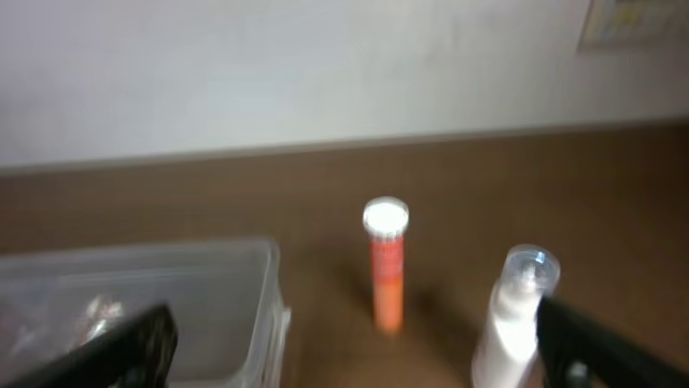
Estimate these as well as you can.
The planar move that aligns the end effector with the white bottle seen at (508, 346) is 0.107m right and 0.111m down.
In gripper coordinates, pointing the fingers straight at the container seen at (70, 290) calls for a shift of 0.268m left and 0.157m down.
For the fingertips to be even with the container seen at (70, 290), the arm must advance 0.196m.
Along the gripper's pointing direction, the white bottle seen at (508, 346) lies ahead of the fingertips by 0.091m.
